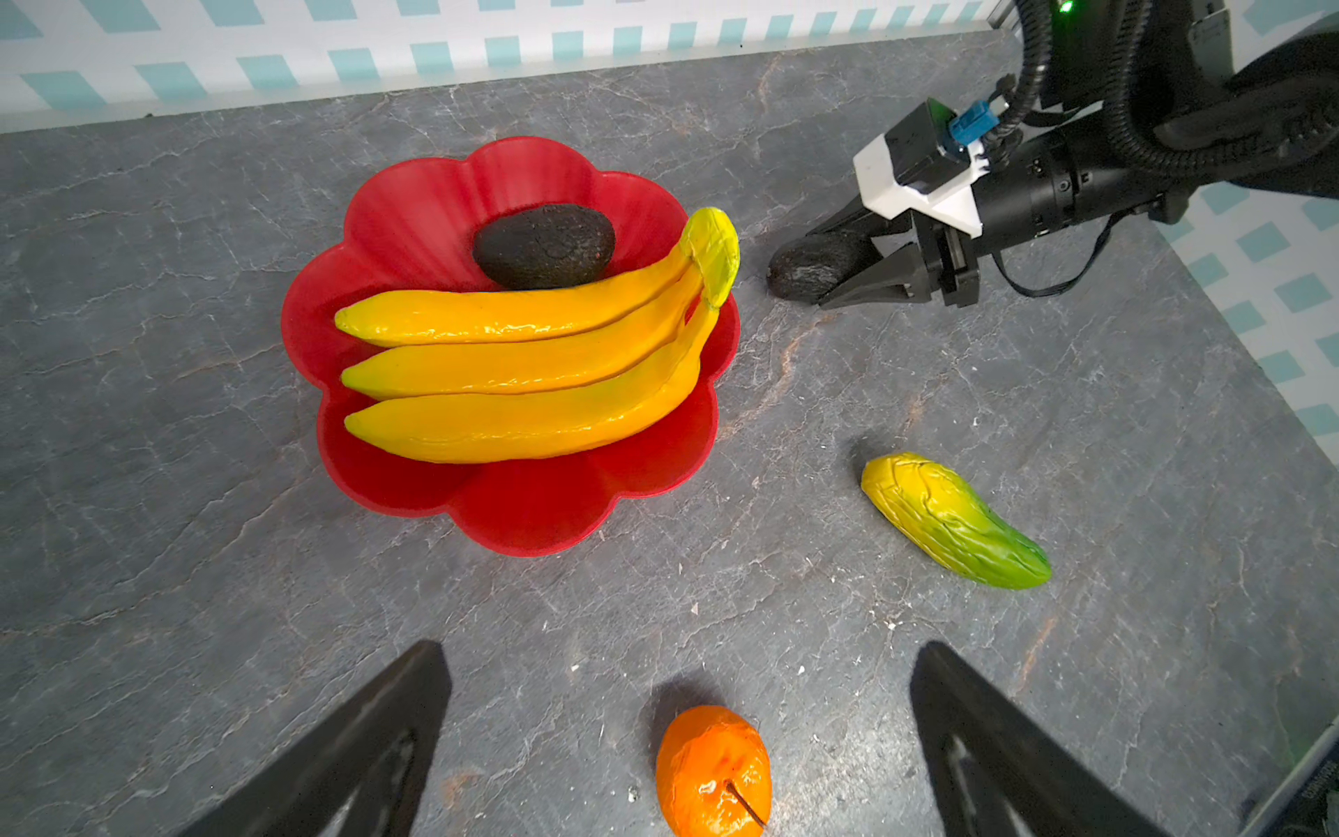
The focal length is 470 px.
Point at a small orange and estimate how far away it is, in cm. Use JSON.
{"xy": [713, 765], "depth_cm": 23.3}
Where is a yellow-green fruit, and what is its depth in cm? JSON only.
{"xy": [927, 501], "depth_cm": 30.2}
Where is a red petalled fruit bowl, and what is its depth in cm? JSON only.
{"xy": [527, 507], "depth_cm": 25.8}
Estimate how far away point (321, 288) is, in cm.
26.2
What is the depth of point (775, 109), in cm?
45.7
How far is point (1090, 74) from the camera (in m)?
0.24
